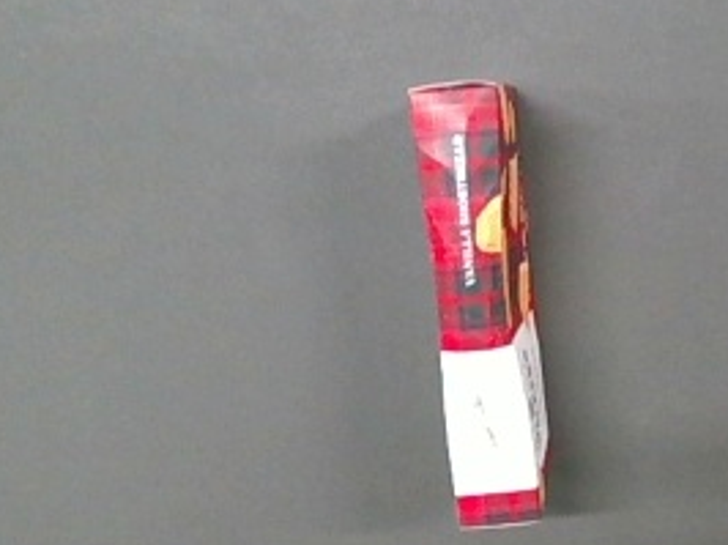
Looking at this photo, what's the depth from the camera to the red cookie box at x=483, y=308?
About 19.4 in
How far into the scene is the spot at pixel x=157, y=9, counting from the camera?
About 23.9 in
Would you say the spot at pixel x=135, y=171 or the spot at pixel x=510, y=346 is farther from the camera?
The spot at pixel x=135, y=171
